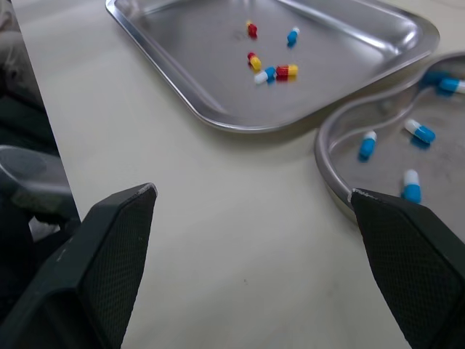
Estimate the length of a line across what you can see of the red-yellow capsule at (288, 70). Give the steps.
True size ≈ 1.8 cm
Edge pixels: (276, 70), (297, 70)
Apparent size = 297 - 276 = 21 px
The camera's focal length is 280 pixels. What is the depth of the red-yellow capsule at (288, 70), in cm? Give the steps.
Depth = focal length · true size / apparent size = 280 · 1.8 / 21 = 24.0 cm
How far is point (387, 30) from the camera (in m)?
0.25
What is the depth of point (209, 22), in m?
0.33
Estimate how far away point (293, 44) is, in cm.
27.3
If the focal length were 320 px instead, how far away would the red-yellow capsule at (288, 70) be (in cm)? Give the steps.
Depth = focal length · true size / apparent size = 320 · 1.8 / 21 = 27.4 cm
